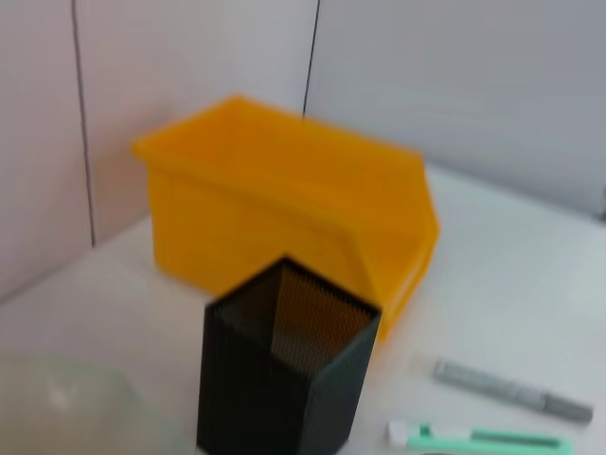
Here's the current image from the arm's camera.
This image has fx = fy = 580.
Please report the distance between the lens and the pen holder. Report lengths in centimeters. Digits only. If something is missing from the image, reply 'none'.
28.7
